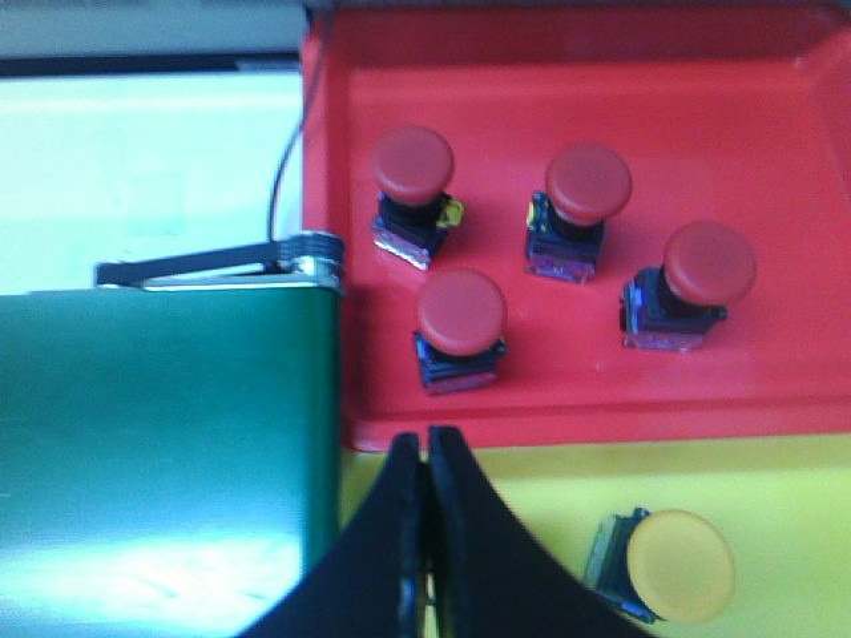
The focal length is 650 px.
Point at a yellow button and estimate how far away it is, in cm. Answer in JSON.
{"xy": [681, 568], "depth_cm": 23.2}
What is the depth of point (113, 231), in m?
0.36
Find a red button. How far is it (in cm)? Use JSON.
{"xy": [462, 305], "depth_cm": 26.6}
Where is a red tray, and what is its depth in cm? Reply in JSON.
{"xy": [722, 103], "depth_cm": 40.1}
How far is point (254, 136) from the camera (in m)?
0.39
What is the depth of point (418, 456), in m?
0.10
